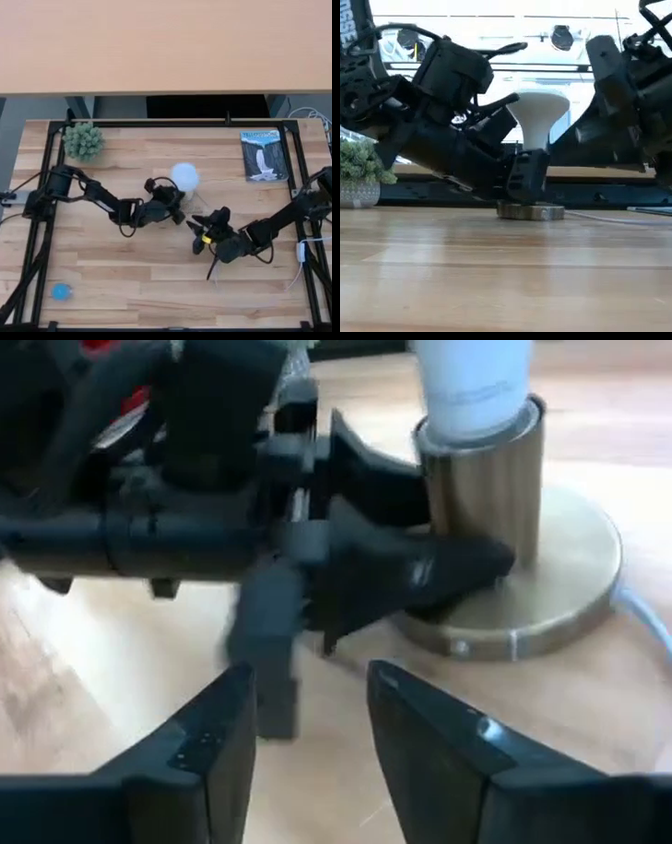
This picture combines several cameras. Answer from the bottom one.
Input: Up or down relative to the camera picture to get the arm pointing at the bulb at (470, 392)?
Output: Up
Input: how much to nudge the hand left or right for the bulb at (470, 392)
(Unit: inches)
Output: Right by 2.0 in
Input: Estimate how much forward motion is left before the fingertips draw even with the bulb at (470, 392). (Unit: inches)
Output: 2.3 in
